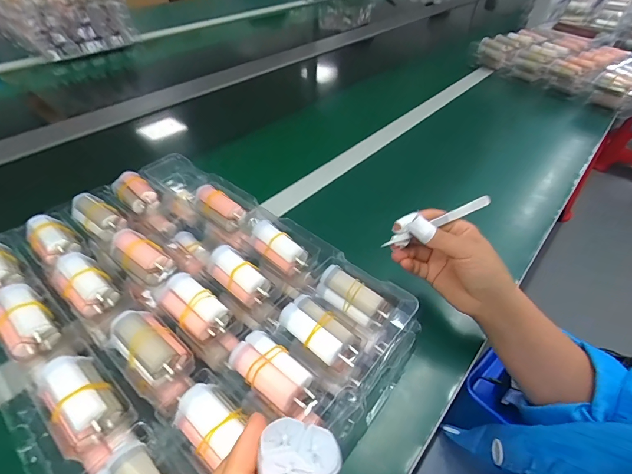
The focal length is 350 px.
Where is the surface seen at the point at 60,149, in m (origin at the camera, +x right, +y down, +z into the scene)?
(-0.562, -0.193, 0.762)

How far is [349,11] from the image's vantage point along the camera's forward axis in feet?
5.22

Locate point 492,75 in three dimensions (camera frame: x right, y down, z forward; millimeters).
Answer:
(461, -421, 904)

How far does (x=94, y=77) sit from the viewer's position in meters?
0.95

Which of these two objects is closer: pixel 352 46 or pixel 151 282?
pixel 151 282

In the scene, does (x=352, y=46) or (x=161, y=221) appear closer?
(x=161, y=221)

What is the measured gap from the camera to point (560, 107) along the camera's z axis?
81.5 cm

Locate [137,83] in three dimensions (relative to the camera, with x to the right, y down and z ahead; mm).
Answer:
(-536, -461, 1040)

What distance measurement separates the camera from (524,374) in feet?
1.04

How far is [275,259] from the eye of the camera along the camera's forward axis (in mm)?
353

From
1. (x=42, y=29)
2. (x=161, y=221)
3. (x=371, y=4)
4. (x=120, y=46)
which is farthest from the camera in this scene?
(x=371, y=4)

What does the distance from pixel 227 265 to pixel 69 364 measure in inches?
5.58

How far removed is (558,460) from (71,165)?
3.108ft

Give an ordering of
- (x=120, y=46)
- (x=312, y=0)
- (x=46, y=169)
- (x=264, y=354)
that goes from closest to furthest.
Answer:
(x=264, y=354) → (x=46, y=169) → (x=120, y=46) → (x=312, y=0)

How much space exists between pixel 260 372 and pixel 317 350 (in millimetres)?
49

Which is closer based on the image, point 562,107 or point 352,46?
point 562,107

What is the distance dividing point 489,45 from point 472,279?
84.3cm

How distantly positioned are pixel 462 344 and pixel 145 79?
1133 mm

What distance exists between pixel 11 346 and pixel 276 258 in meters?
0.22

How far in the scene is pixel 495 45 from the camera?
0.90 meters

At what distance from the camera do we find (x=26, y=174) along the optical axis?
0.72 meters

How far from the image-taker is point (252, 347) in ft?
0.89

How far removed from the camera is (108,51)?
95.6 centimetres
